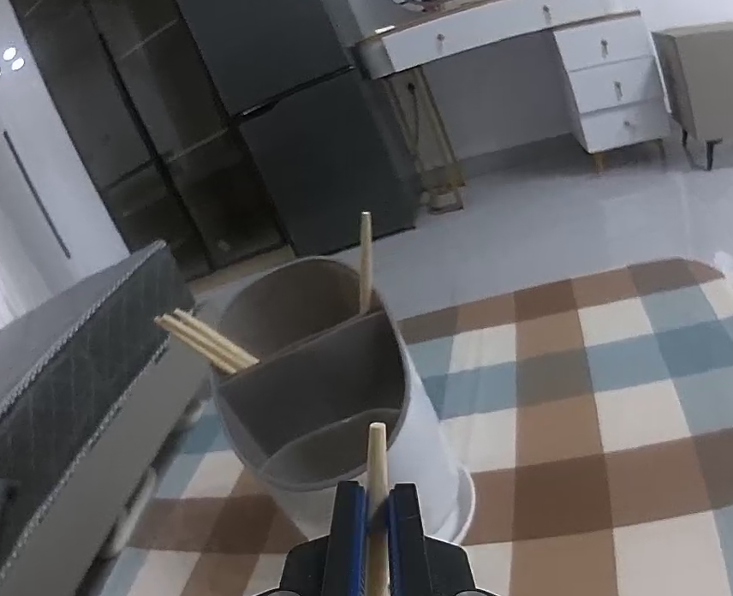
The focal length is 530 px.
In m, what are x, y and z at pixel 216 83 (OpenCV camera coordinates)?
(-0.536, -0.783, 1.742)

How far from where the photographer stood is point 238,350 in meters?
0.305

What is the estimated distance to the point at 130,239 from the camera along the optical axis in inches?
88.28

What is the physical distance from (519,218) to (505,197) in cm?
25.3

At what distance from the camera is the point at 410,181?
1997 mm

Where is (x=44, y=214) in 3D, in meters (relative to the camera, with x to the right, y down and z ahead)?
(-1.568, -0.452, 2.228)

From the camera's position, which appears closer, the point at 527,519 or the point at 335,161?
the point at 527,519

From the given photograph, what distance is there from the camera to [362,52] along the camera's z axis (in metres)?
1.702

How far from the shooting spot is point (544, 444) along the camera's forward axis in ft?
1.143

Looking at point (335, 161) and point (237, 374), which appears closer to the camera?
point (237, 374)

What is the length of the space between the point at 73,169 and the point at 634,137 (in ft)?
7.618

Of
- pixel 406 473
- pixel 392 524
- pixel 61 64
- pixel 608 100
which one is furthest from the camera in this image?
pixel 61 64

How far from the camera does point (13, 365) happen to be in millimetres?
906

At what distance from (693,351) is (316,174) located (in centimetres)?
164.3

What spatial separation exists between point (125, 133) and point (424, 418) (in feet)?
7.091

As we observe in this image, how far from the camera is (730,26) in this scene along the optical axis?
1.329 meters

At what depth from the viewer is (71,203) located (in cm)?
218.4
